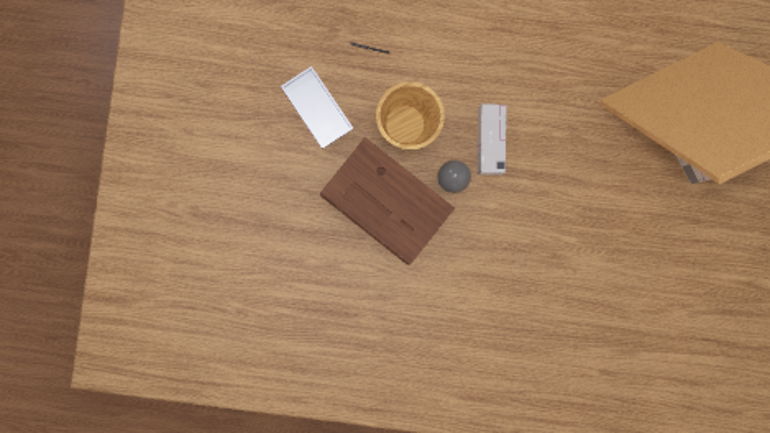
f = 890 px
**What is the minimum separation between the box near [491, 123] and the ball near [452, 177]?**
0.01m

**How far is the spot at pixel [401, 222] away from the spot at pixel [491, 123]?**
0.17m

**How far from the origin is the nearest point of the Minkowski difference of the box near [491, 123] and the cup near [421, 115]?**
0.06m

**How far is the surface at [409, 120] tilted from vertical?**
90°

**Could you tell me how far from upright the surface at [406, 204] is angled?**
90°

